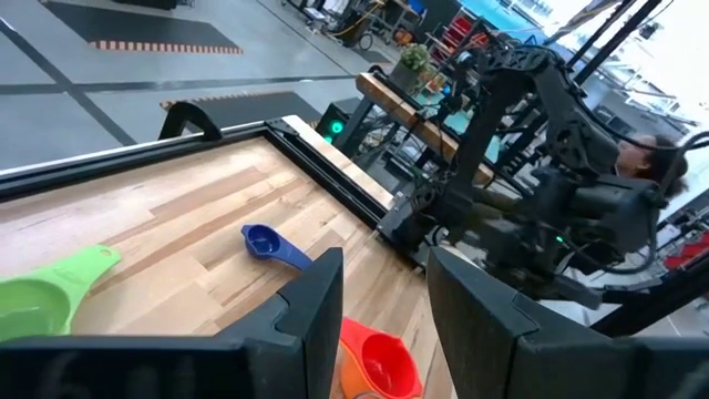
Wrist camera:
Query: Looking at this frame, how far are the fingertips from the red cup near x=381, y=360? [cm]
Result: 37.5
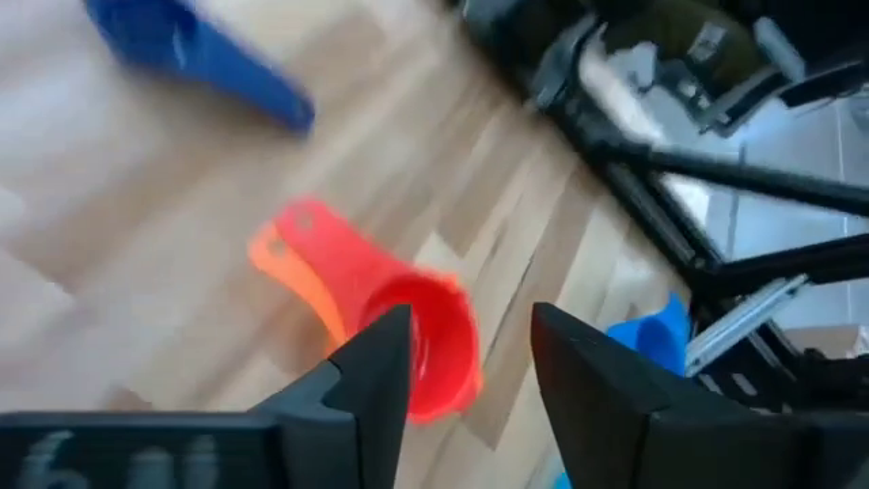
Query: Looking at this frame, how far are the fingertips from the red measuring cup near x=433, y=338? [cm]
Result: 16.8
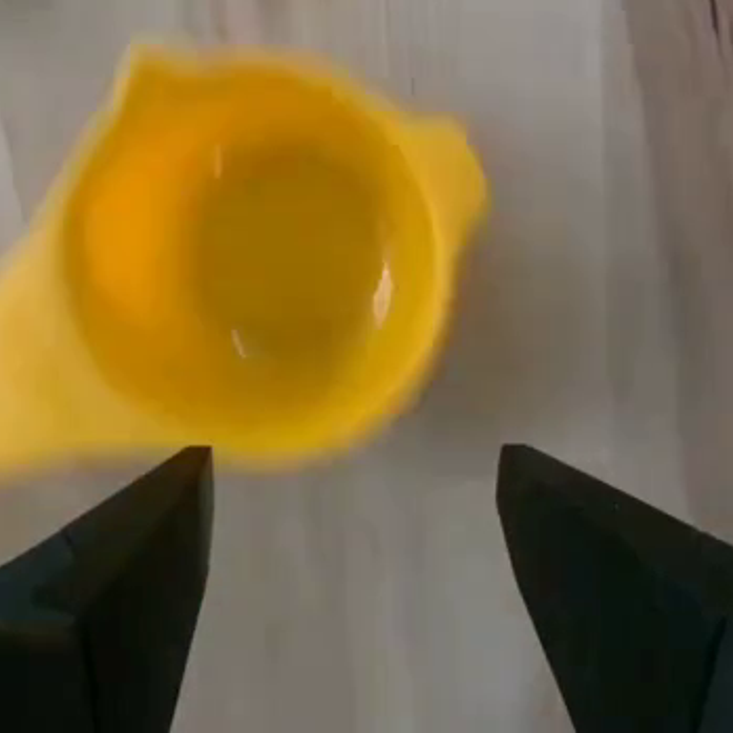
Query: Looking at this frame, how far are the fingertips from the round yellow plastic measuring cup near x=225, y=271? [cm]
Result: 6.1
